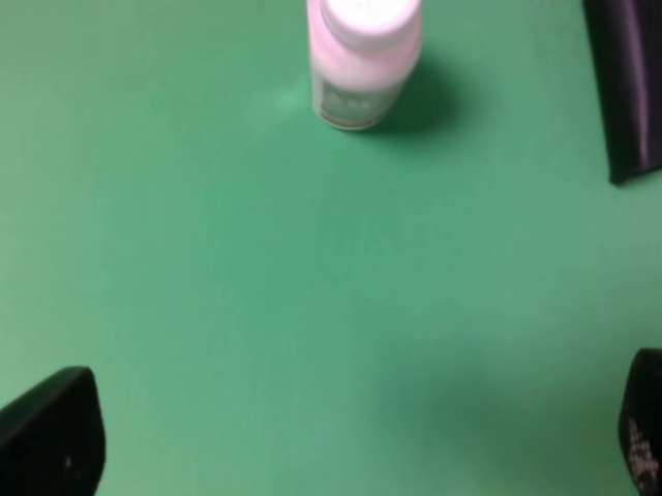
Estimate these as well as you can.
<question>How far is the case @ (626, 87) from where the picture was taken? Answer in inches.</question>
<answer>Roughly 14.8 in</answer>
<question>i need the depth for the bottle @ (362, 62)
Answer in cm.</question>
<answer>Roughly 28.1 cm</answer>
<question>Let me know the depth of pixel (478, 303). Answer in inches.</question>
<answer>Roughly 15.8 in</answer>
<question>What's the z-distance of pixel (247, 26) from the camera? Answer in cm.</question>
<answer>Roughly 39.9 cm</answer>
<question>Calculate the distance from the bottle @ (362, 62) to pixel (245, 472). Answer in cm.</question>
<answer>Roughly 26.0 cm</answer>
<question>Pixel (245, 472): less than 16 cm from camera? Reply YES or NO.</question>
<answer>NO</answer>
